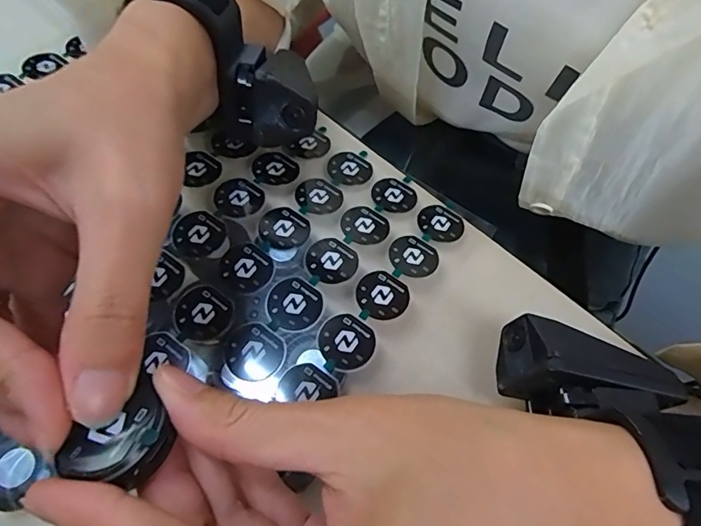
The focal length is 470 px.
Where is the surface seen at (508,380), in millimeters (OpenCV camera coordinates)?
(61, 45, 180)

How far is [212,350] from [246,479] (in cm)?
7.2

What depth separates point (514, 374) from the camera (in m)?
0.18

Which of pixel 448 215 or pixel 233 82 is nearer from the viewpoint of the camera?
pixel 233 82

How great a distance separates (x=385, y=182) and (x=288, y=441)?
0.531 ft

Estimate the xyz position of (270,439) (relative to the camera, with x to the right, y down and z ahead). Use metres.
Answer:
(-0.021, 0.048, 0.127)

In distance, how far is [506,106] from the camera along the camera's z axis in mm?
253

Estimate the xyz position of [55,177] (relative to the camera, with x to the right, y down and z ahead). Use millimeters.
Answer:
(-82, -24, 134)

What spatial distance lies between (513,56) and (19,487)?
27.1cm

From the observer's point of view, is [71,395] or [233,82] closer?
[71,395]

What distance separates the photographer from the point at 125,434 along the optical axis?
4.95 inches

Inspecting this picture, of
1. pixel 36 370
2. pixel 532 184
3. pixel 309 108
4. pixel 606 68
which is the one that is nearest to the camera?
pixel 36 370

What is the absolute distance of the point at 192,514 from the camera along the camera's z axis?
0.12m

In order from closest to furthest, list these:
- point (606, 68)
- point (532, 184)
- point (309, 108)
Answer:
point (606, 68) < point (309, 108) < point (532, 184)

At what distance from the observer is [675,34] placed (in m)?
0.15

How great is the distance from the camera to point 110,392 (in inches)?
5.09

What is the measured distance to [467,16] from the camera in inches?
8.35

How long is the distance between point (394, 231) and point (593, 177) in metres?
0.10

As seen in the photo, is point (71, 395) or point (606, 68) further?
point (606, 68)

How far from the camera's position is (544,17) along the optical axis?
0.19 m

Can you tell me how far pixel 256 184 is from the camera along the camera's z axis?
0.799 ft

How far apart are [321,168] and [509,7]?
11.7 cm
